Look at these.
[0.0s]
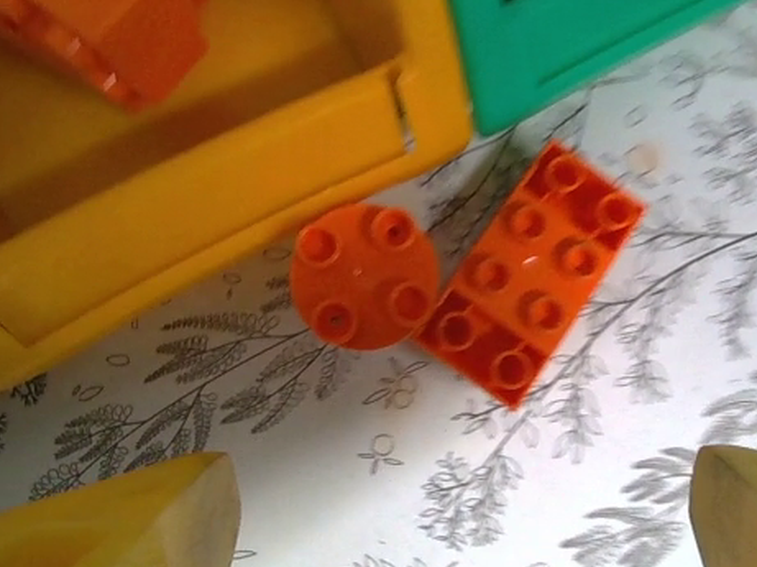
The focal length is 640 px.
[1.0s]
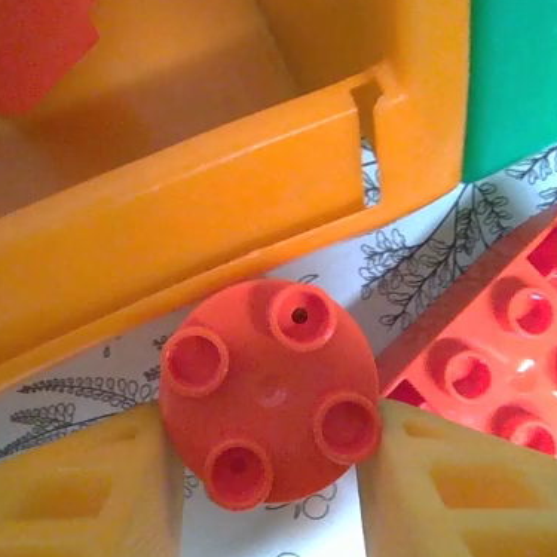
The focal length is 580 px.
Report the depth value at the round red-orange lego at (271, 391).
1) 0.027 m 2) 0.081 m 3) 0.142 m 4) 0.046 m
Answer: 2
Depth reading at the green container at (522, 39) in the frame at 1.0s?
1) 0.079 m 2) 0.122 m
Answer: 1
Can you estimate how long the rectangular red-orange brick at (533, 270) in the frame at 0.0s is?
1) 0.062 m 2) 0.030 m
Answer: 1
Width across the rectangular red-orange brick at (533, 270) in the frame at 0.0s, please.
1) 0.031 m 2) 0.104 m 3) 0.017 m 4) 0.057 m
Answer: 1
